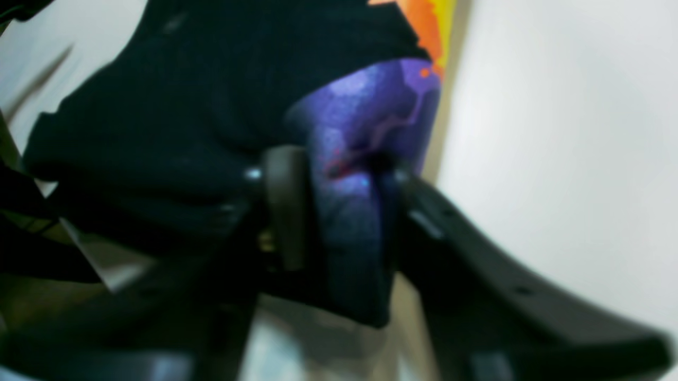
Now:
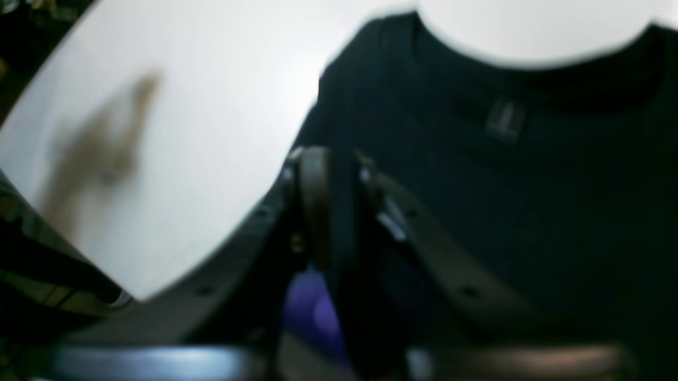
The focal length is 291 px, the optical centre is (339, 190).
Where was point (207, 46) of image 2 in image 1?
out of view
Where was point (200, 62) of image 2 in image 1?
out of view
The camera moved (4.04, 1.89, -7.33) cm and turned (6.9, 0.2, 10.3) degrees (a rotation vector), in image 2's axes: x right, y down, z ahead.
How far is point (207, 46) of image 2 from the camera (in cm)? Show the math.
Same point in image 1: out of view, so can't triangulate
Estimated depth ≈ 33.5 cm
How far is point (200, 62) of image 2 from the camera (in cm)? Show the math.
Same point in image 1: out of view, so can't triangulate
Estimated depth ≈ 32.8 cm
